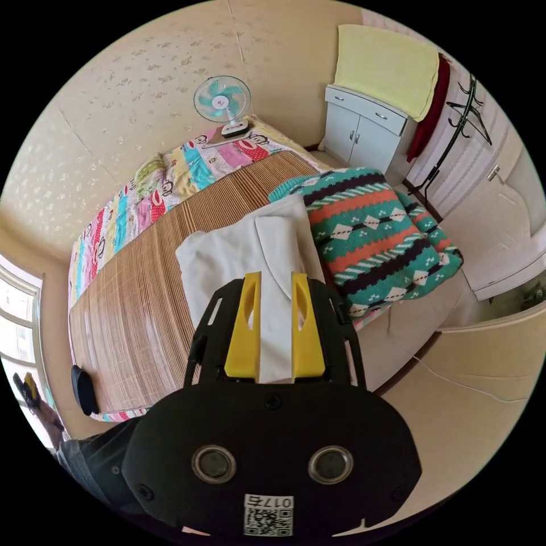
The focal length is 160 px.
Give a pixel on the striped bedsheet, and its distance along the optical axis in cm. (170,176), 70.0 centimeters
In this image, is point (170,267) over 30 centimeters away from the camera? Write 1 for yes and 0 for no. 1
